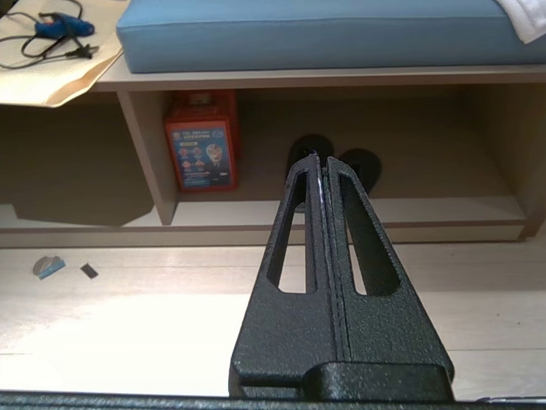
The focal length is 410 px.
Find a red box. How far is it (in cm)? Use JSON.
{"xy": [198, 129], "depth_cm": 87.2}
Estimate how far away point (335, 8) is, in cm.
63.8
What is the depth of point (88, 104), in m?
1.237
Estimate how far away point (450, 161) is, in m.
1.037
